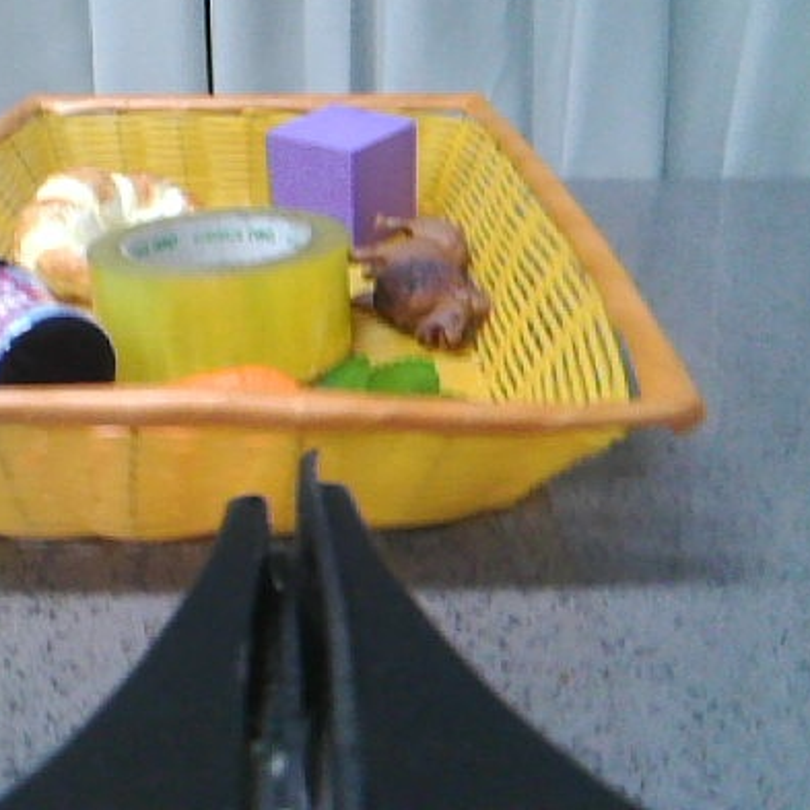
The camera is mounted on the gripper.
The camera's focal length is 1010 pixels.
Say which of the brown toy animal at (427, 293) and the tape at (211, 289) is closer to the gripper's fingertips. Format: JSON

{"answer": "tape"}

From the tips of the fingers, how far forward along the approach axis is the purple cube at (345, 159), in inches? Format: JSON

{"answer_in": 16.2}

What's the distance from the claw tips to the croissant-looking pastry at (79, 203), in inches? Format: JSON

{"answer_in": 16.2}

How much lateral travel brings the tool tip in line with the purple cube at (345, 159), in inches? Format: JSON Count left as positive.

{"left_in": -1.2}

